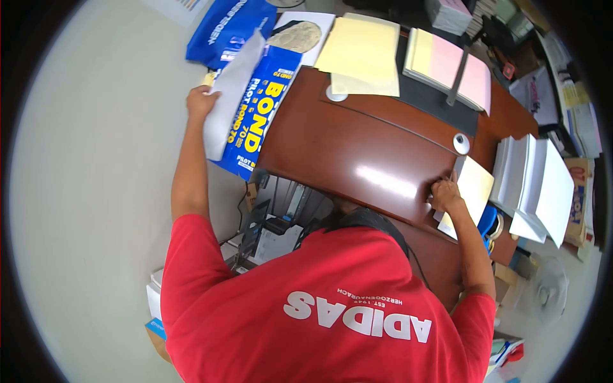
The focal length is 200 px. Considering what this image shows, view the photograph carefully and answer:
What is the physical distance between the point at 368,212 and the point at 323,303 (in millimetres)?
342

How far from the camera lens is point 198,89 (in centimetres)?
38.6

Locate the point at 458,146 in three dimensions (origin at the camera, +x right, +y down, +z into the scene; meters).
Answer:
(0.482, -0.178, 0.479)

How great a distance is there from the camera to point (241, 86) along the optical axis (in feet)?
1.728

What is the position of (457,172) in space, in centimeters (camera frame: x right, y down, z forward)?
(43.8, -8.7, 45.3)

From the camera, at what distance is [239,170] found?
63.9 cm

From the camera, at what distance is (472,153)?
467 mm

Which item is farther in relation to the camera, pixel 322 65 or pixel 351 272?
pixel 322 65

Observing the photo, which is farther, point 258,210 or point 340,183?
point 258,210

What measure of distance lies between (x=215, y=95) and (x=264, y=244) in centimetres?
79.0

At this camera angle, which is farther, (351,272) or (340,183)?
(340,183)

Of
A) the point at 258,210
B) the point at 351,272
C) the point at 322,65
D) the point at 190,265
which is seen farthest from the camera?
the point at 258,210

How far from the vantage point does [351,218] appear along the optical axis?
505 mm

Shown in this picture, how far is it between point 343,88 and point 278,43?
30.3 centimetres

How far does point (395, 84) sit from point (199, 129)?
1.872 ft

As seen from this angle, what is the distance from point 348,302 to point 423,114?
1.935ft

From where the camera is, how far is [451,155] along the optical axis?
497 millimetres

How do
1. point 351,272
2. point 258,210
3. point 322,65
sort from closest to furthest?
point 351,272, point 322,65, point 258,210

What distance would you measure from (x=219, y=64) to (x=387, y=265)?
788mm

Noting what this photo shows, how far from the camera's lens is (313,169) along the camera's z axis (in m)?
0.650

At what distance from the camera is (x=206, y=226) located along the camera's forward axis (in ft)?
0.904

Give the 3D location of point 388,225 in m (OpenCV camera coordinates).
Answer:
(0.214, 0.066, 0.501)

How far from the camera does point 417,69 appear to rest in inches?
16.83
